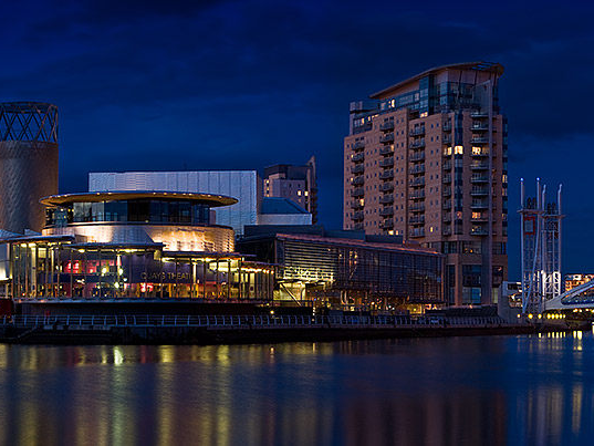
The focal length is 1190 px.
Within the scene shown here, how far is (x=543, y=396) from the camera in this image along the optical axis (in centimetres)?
5823

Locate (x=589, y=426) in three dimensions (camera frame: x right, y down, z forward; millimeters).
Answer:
(11152, 7800, 46434)

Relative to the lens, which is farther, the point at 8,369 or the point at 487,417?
the point at 8,369

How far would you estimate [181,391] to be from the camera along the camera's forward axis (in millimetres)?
56693

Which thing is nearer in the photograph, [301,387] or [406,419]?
[406,419]

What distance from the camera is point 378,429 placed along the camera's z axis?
42.7 m

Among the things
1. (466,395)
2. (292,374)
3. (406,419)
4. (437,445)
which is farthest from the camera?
(292,374)

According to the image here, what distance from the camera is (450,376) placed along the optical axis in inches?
2734

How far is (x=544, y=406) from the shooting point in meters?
53.5

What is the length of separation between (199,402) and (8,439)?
45.1 feet

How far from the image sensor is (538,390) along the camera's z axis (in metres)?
61.8

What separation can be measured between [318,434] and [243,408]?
877 centimetres

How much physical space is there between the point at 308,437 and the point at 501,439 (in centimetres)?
664

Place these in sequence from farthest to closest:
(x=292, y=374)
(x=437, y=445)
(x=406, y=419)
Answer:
1. (x=292, y=374)
2. (x=406, y=419)
3. (x=437, y=445)

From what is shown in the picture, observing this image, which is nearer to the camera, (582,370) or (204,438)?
(204,438)

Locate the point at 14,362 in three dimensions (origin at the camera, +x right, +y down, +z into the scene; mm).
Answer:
(-18546, 9182, 77224)

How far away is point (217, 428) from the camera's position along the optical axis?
140 ft

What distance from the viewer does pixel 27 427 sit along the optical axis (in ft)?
139

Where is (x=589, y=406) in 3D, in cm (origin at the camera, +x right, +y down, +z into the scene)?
(1300, 820, 5411)

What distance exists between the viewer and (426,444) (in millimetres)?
38971

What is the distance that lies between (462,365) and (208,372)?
20.1 metres

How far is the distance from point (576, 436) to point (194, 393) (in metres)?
19.3

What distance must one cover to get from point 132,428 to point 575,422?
58.4 feet
